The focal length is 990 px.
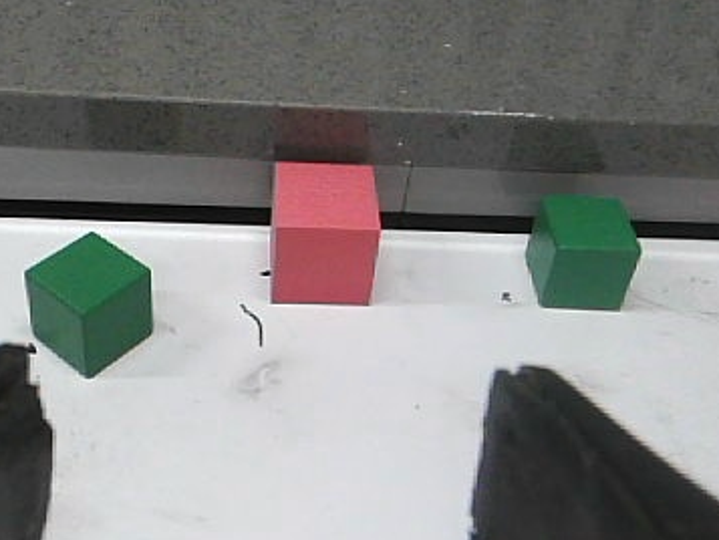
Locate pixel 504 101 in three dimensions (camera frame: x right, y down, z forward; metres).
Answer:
(0.087, -0.101, 0.594)

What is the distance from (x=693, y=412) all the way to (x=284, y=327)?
22.6 cm

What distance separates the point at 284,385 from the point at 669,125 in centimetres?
27.4

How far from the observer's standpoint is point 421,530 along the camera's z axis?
48.2cm

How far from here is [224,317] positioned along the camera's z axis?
1.871 ft

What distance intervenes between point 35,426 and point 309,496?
39.4 centimetres

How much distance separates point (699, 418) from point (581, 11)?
29.4 centimetres

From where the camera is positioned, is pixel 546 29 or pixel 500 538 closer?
pixel 500 538

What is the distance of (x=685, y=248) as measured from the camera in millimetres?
658

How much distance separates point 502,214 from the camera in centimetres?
65.1

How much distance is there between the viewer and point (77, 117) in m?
0.569

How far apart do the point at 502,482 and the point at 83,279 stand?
429 millimetres

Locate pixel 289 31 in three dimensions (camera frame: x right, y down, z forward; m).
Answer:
(-0.046, -0.155, 0.632)

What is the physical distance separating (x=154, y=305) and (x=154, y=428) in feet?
0.290

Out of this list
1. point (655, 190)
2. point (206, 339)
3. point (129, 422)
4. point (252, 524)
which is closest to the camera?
point (252, 524)

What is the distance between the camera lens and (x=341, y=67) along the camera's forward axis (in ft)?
1.986

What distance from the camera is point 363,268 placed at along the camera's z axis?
56.7 cm

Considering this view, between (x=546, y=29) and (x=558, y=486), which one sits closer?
(x=558, y=486)

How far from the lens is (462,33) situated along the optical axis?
0.652 m

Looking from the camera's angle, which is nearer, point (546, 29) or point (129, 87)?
point (129, 87)

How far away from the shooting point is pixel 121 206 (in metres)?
0.625

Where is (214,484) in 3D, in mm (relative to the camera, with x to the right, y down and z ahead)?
(-71, 104, 486)

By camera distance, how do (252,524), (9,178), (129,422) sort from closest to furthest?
(252,524)
(129,422)
(9,178)
